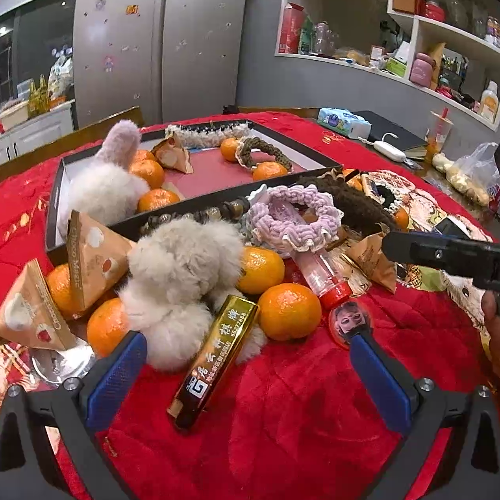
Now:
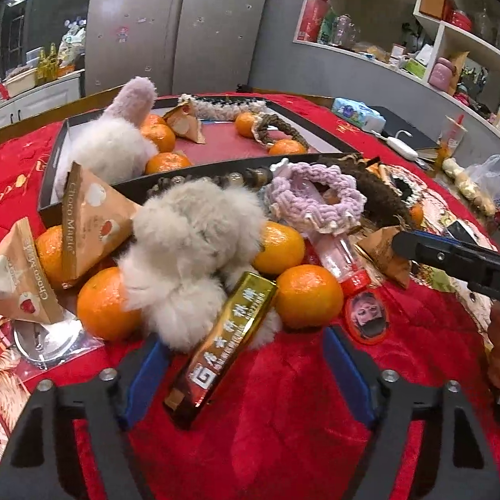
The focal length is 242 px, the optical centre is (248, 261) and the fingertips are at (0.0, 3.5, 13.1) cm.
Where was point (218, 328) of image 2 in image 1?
[208, 345]
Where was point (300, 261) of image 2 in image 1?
[280, 280]
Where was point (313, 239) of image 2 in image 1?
[294, 257]
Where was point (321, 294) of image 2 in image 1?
[297, 309]
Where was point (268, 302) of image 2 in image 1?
[250, 320]
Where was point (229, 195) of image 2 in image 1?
[209, 229]
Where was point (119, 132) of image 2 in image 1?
[110, 177]
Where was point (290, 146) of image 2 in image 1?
[271, 169]
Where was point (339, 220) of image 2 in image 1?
[315, 238]
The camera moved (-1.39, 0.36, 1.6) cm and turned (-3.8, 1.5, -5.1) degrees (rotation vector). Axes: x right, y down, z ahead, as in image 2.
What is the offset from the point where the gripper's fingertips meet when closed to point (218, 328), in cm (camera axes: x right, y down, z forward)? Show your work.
Match in image 1: (208, 345)
Lens distortion: too large to triangulate
Depth: about 10.6 cm
Right of the camera = (x - centre x) * depth / focal length = (218 - 248) * 10.6 / 242 = -1.3 cm
Down from the camera = (y - centre y) * depth / focal length = (328 - 261) * 10.6 / 242 = 2.9 cm
Offset = (right, down, depth) - fingertips = (-1.3, 2.9, 10.6) - (0.0, 3.5, 13.1) = (-1.3, -0.6, -2.5) cm
Between the fingers? maybe
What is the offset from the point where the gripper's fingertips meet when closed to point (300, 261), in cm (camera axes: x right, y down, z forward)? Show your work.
Match in image 1: (280, 280)
Lens distortion: small
Without the rotation = (280, 280) rotated by (3.8, -1.5, 5.1) degrees = (272, 266)
Shift in x = 272 - 300 = -28 px
Pixels from centre = 272 - 248 = 24 px
Depth = (focal length * move right - pixels from centre * move ahead) / shift = (242 * (-1.39) - 24 * 1.6) / (-28) = (-336.38 - 38.4) / (-28) = -374.78 / (-28) = 13.4 cm
Right of the camera = (x - centre x) * depth / focal length = (300 - 248) * 13.4 / 242 = 2.9 cm
Down from the camera = (y - centre y) * depth / focal length = (261 - 261) * 13.4 / 242 = 0.0 cm
Offset = (right, down, depth) - fingertips = (2.9, 0.0, 13.4) - (0.0, 3.5, 13.1) = (2.9, -3.5, 0.3) cm
Between the fingers? no
